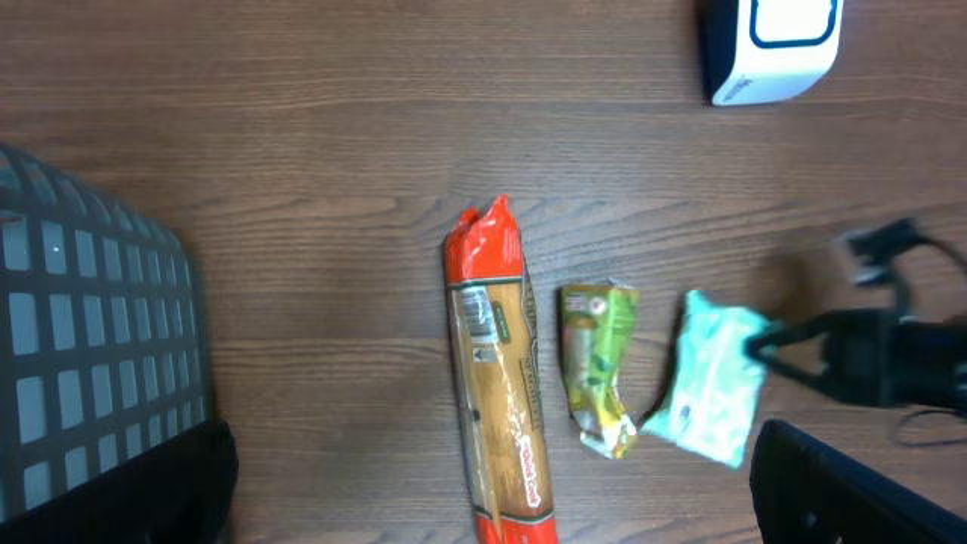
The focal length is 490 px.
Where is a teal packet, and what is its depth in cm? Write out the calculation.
Pixel: (703, 417)
Edges: (690, 450), (737, 307)
Size in pixels = √((737 - 690)² + (450 - 307)²) = 151 px
Actual size ≈ 12.8 cm
Depth = focal length × actual size / size in pixels = 490 × 12.8 / 151 = 41.5 cm
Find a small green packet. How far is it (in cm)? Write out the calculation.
Pixel: (599, 307)
Edges: (600, 284), (600, 454)
Size in pixels = 454 - 284 = 170 px
Actual size ≈ 13.2 cm
Depth = focal length × actual size / size in pixels = 490 × 13.2 / 170 = 38.0 cm
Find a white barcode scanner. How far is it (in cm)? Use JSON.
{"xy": [771, 38], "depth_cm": 39.5}
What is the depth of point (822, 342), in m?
0.357
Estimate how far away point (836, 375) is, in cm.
34.5
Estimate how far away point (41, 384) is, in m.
0.205
